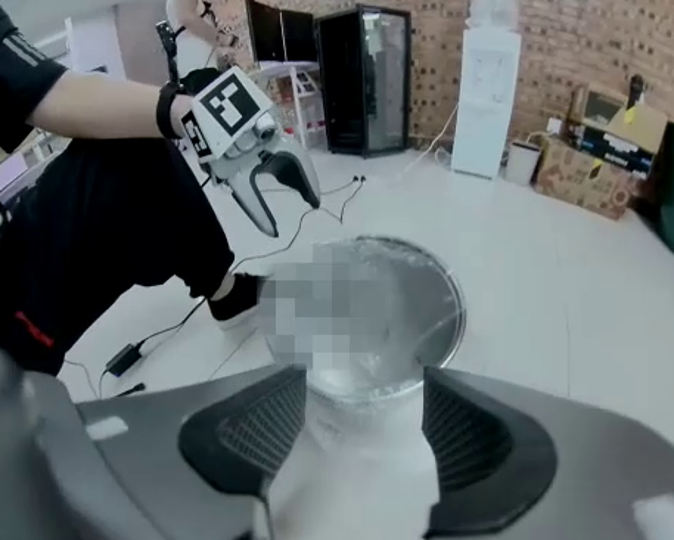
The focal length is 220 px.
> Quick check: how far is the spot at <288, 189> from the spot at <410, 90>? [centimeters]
About 125.0 centimeters apart.
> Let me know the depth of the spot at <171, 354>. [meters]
I'd say 0.569 meters.
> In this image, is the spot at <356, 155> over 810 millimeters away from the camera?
Yes
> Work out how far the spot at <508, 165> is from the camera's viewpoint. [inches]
Its depth is about 41.9 inches.
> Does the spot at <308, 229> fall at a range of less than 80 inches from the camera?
Yes
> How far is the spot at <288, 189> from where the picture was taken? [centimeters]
It's 127.6 centimeters away.
